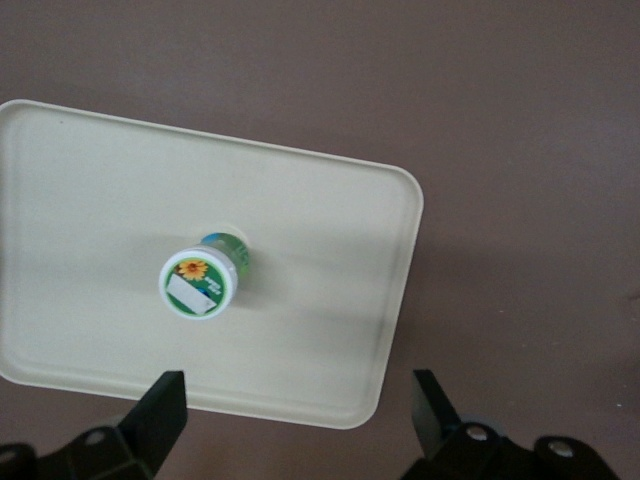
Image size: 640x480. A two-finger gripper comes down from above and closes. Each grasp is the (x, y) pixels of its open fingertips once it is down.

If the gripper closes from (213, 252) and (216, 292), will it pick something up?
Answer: No

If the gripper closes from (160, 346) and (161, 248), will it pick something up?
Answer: No

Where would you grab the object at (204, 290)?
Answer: [[170, 242], [242, 305]]

